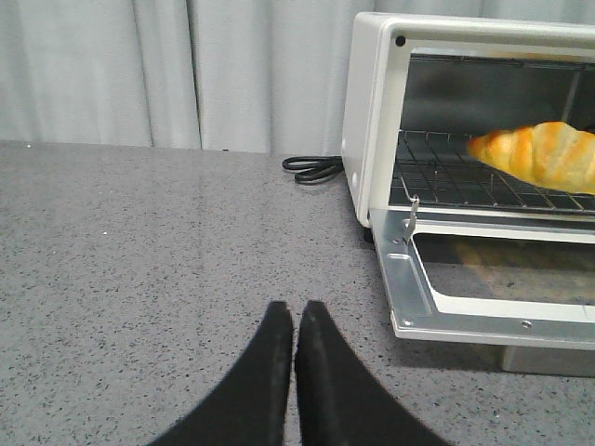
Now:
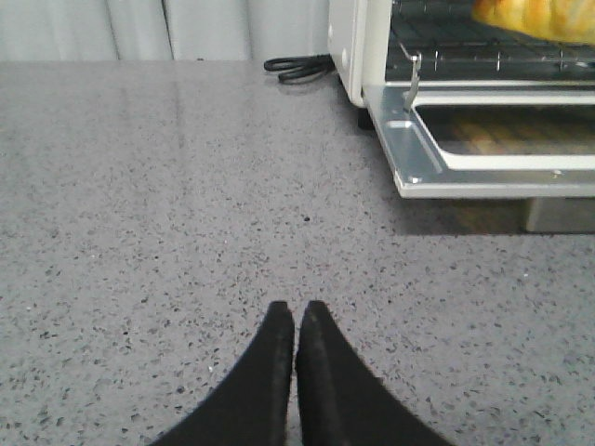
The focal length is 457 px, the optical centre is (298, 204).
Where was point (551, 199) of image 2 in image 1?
[523, 346]
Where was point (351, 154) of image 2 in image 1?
[356, 271]
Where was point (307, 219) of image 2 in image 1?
hidden
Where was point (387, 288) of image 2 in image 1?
hidden
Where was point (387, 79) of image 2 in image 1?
[390, 204]
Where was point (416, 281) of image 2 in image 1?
hidden
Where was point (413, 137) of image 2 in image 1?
[409, 272]
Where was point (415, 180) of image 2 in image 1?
[407, 323]
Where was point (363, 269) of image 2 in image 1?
hidden
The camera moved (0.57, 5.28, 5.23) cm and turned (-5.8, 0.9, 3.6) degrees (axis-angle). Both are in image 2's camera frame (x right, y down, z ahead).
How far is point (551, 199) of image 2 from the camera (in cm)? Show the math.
Same point in image 1: (523, 346)
Lens distortion: small
Without the rotation = (523, 346) rotated by (5.8, -0.9, -3.6) degrees = (516, 282)
Parallax in y = 282 - 199 = 83 px
Pixels from centre = 282 - 204 = 78 px
Depth = (focal length * move down - pixels from centre * move ahead) / parallax = (457 * 5.28 - 78 * 5.23) / 83 = (2412.96 - 407.94) / 83 = 2005.02 / 83 = 24.2 cm
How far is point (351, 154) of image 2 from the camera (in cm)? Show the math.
Same point in image 1: (356, 271)
Lens distortion: small
Without the rotation = (356, 271) rotated by (5.8, -0.9, -3.6) degrees = (351, 221)
Parallax in y = 221 - 154 = 67 px
Pixels from centre = 221 - 204 = 17 px
Depth = (focal length * move down - pixels from centre * move ahead) / parallax = (457 * 5.28 - 17 * 5.23) / 67 = (2412.96 - 88.91) / 67 = 2324.05 / 67 = 34.7 cm
